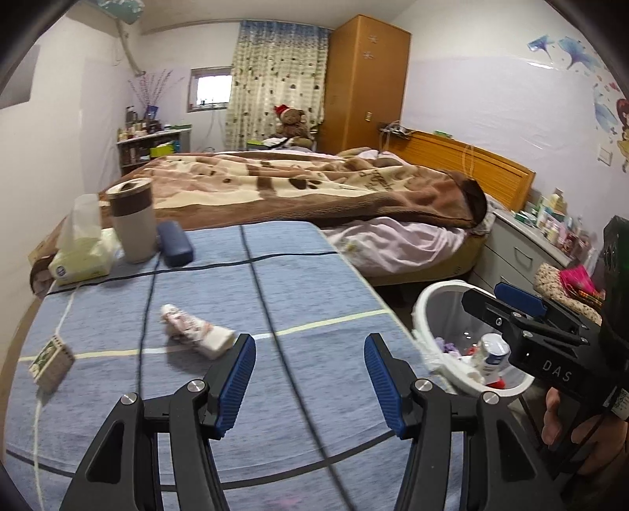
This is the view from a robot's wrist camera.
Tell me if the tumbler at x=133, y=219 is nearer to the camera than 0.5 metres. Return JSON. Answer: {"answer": true}
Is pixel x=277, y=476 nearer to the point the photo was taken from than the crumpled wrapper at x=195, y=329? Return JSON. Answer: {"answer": true}
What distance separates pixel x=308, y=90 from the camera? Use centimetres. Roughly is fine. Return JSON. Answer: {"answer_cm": 206}
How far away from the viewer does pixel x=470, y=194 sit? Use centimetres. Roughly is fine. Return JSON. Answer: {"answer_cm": 78}
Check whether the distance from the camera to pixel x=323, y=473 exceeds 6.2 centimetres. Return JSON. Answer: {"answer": true}
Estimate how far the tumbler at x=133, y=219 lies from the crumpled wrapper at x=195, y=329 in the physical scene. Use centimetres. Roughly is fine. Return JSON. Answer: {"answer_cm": 24}
